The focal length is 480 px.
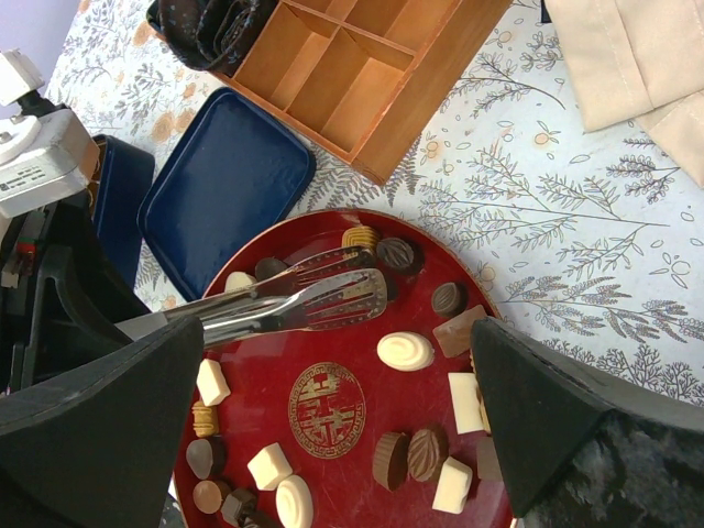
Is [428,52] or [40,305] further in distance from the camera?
[428,52]

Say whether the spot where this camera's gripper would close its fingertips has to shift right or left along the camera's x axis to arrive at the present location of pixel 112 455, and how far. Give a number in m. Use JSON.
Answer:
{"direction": "left", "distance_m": 0.041}

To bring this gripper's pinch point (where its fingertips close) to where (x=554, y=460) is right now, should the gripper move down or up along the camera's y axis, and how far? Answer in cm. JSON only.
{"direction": "down", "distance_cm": 1.8}

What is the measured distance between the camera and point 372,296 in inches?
11.98

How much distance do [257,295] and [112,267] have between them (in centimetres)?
9.1

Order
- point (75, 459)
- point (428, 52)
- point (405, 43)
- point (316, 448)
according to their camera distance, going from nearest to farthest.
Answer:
point (75, 459) → point (428, 52) → point (316, 448) → point (405, 43)

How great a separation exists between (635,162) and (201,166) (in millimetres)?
397

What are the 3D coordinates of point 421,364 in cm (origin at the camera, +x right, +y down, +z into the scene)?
(4.6, 6.7, 31.8)

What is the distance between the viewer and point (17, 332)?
0.763 ft

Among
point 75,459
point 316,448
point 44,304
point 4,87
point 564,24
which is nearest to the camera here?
point 75,459

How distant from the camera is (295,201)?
1.378 ft

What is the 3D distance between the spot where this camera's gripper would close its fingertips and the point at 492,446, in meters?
0.174

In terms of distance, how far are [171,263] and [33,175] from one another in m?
0.312

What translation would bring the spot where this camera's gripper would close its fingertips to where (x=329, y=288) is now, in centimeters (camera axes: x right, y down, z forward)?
(-0.9, -0.5, 14.9)

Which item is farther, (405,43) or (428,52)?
(405,43)

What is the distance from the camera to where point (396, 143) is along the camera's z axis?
14.08 inches

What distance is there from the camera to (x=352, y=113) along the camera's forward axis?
1.328 ft

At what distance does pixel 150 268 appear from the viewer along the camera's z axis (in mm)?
514

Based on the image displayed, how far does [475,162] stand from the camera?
34.1 centimetres

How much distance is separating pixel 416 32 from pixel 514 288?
22.6 cm

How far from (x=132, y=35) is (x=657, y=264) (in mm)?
690

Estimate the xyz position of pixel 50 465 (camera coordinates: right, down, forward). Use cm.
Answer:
(-4.6, 3.1, 7.0)

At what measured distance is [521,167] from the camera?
1.056 ft

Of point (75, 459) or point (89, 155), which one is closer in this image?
point (75, 459)

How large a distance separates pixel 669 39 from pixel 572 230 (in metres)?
0.114

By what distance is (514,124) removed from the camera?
0.332 meters

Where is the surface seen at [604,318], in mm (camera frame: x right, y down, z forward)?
(146, 31, 277)
